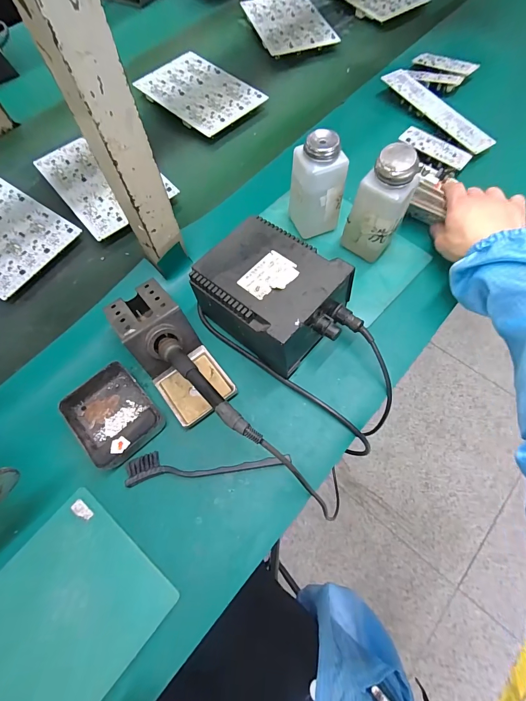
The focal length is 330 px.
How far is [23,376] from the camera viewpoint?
392mm

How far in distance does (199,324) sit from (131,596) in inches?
11.11

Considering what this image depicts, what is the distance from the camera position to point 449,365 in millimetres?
1131

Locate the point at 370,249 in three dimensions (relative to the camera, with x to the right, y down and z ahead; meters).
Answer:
(0.133, -0.125, 0.414)

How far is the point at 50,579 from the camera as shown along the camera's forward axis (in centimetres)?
31.1

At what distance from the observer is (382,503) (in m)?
0.979

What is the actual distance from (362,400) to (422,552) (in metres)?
0.816

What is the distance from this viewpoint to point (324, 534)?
0.957 metres

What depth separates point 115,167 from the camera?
0.294 metres

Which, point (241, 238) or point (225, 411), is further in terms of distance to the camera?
point (241, 238)

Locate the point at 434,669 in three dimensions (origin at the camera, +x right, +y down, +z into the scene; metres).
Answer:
(0.419, 0.779, 0.814)

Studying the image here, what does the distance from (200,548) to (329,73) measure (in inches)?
30.17

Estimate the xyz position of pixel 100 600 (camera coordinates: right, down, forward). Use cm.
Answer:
(-14.7, 22.7, 30.3)

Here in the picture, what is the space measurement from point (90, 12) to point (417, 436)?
3.742 feet

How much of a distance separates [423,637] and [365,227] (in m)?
1.022

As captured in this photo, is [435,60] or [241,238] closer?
[241,238]

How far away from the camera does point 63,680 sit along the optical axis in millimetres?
283

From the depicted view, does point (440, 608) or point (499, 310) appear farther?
point (440, 608)

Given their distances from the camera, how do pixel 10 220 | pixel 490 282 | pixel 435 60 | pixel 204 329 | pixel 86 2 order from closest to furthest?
1. pixel 86 2
2. pixel 490 282
3. pixel 204 329
4. pixel 10 220
5. pixel 435 60

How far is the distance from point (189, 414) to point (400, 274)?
1.025 ft

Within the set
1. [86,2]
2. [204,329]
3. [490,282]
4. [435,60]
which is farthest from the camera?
[435,60]

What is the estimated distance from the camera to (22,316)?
17.18 inches

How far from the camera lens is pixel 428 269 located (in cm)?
43.2
